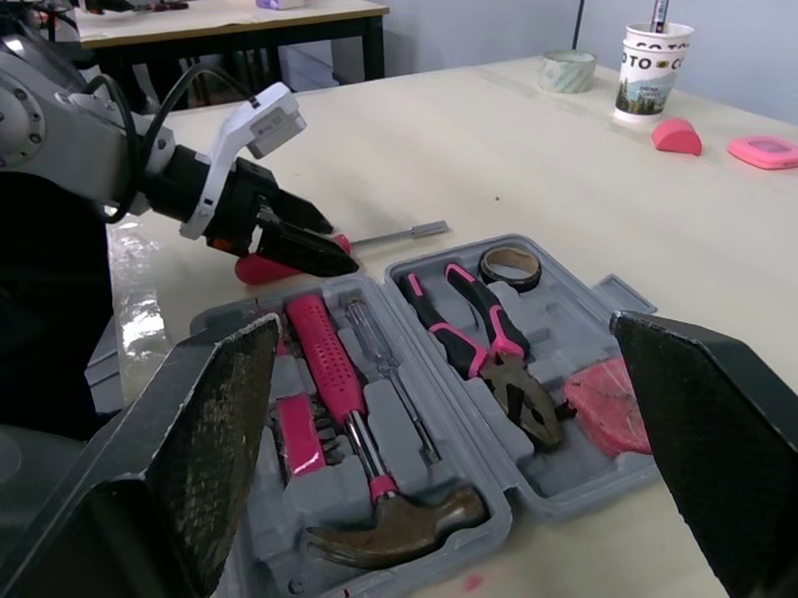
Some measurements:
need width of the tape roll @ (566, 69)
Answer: ~75 millimeters
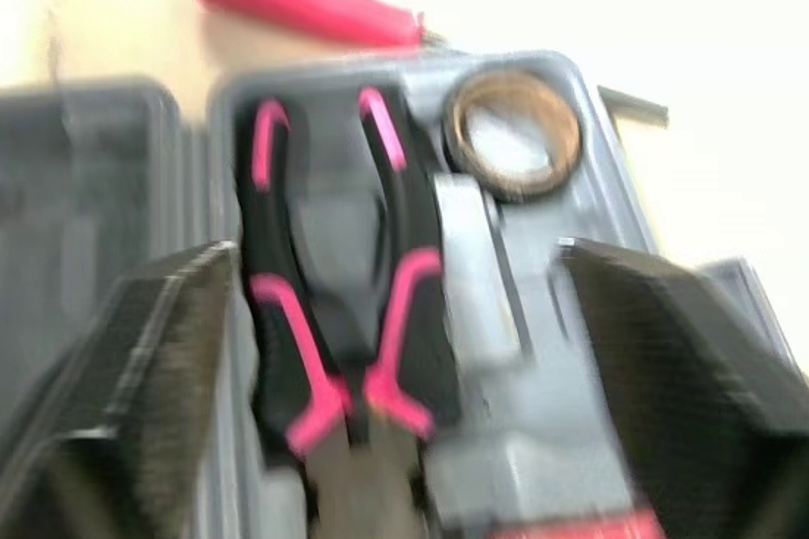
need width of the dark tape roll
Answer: ~42 millimeters
